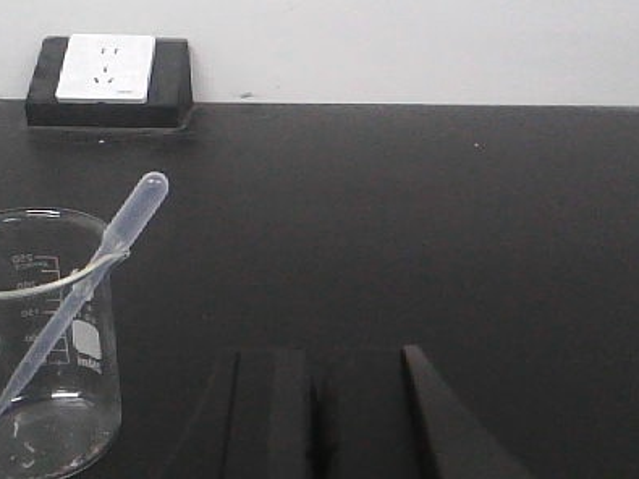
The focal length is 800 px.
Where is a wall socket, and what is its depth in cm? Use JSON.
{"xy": [109, 67], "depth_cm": 77.7}
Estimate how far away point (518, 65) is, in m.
0.824
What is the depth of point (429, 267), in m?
0.505
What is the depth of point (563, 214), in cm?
58.5
